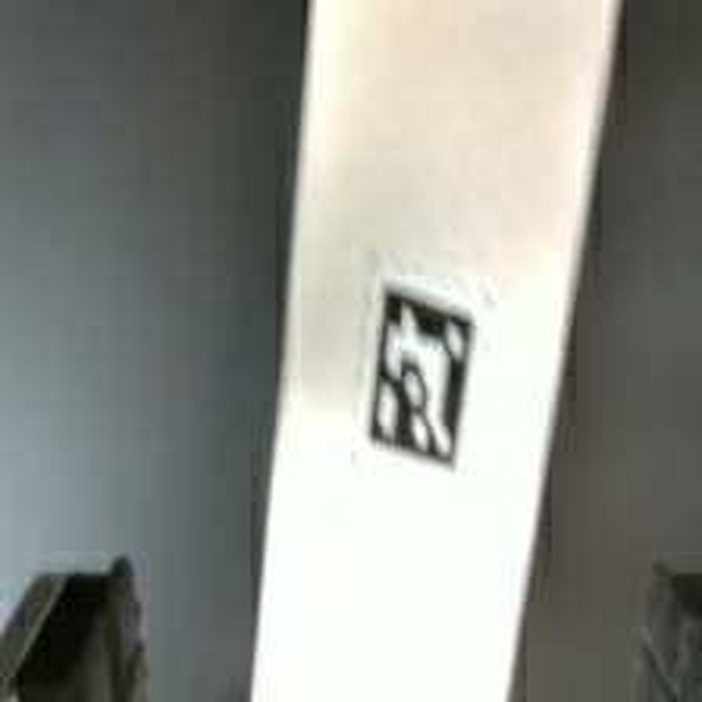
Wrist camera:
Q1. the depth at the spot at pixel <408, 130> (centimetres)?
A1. Around 9.9 centimetres.

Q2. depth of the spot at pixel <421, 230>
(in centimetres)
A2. Around 10.2 centimetres.

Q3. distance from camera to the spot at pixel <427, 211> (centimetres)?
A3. Approximately 10.1 centimetres.

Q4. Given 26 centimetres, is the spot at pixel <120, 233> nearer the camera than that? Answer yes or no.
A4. Yes.

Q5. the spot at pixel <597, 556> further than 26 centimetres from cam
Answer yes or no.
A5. No.

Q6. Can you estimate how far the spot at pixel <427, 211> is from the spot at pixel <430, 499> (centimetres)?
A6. Around 3.6 centimetres, point to point.

